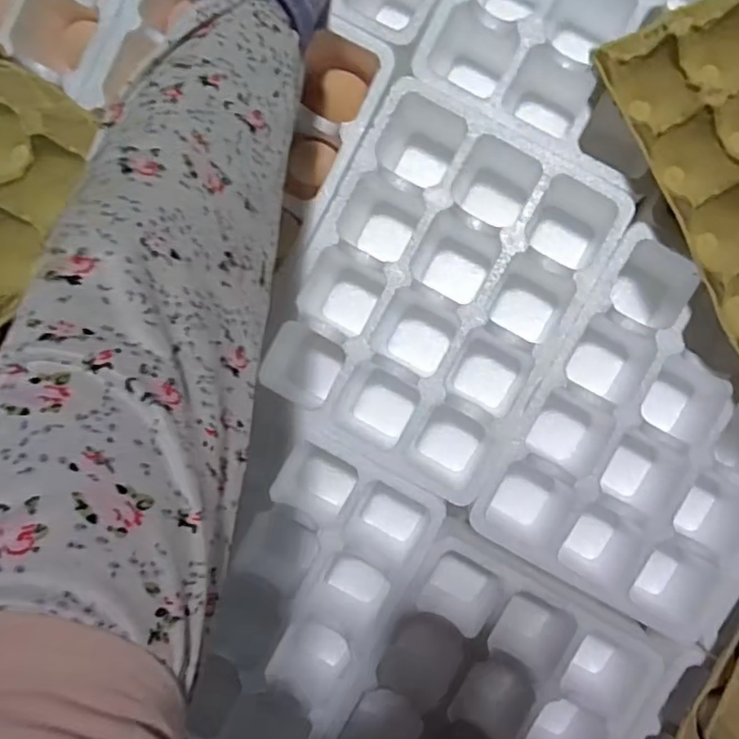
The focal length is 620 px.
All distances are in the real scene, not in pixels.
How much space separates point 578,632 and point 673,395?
0.640 feet

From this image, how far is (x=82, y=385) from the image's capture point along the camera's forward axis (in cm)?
23.2

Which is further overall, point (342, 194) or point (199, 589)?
point (342, 194)

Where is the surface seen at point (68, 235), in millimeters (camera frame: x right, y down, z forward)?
(-114, -51, 261)

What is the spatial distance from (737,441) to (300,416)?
338 millimetres

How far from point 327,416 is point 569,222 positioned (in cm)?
23.6

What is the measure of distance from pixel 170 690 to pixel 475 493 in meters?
0.266

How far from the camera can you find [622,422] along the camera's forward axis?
16.28 inches

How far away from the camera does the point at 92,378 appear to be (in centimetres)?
23.4

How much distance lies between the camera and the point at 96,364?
0.235m

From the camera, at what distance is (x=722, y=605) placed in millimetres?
404

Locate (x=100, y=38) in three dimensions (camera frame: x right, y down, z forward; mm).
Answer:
(-183, -228, 478)

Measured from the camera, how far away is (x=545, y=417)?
48.8 cm

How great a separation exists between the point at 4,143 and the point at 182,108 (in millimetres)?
178

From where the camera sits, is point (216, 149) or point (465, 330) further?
point (465, 330)

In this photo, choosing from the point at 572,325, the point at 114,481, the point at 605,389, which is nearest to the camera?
the point at 114,481

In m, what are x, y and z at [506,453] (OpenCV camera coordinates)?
(0.095, 0.058, 0.421)

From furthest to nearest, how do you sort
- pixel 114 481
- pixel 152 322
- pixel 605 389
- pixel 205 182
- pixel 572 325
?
pixel 605 389, pixel 572 325, pixel 205 182, pixel 152 322, pixel 114 481

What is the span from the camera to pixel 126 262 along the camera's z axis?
25.9 cm

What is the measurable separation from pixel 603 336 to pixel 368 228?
20.2 cm

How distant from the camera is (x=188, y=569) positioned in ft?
0.721

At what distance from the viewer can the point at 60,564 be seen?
0.194 m

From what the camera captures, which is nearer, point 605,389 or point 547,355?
point 547,355
